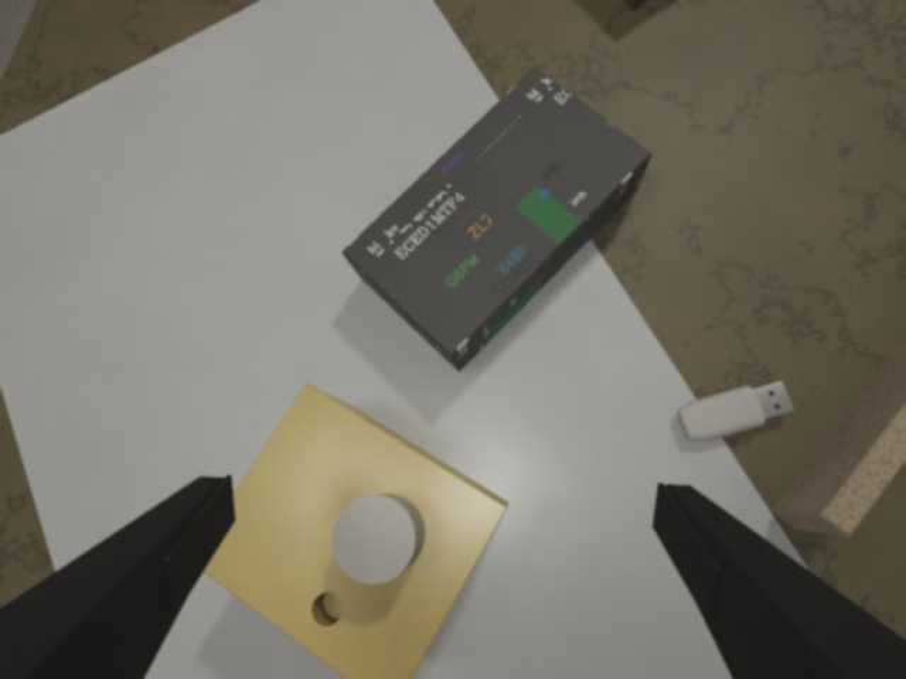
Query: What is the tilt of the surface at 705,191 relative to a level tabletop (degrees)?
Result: 0°
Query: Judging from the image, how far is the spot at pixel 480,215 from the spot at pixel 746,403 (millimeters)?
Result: 124 mm
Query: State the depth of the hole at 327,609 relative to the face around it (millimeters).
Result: 11 mm
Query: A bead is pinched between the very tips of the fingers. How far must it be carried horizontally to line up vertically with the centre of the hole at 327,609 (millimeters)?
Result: 52 mm
